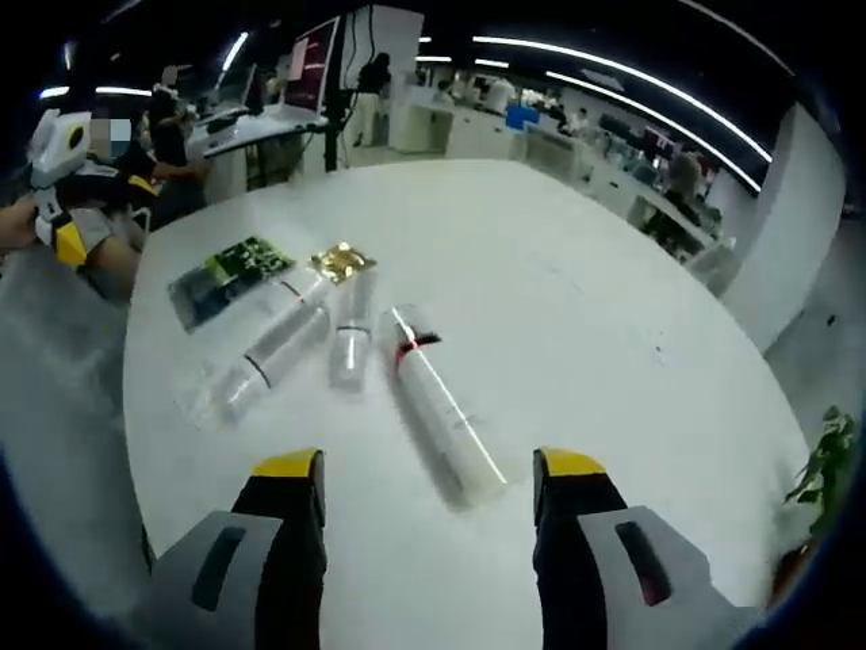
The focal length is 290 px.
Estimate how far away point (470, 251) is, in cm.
40.2
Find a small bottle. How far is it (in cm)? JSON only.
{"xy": [349, 351], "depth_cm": 22.3}
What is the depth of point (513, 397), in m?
0.246
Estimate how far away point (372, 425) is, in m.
0.210
